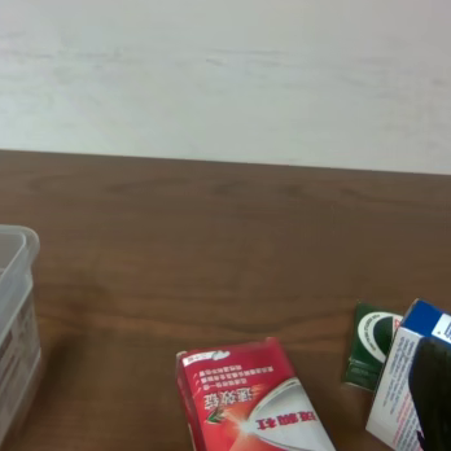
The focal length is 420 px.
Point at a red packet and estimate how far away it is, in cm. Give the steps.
Pixel: (250, 412)
Endpoints: (180, 394), (305, 394)
Span in pixels = 305 - 180 = 125 px
Physical span ≈ 7.3 cm
Distance from the camera = focal length × physical span / span in pixels = 420 × 7.3 / 125 = 24.5 cm
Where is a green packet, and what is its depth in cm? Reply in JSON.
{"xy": [377, 323], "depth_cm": 30.7}
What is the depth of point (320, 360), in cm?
30.8
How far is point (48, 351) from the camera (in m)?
0.31
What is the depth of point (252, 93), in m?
0.56
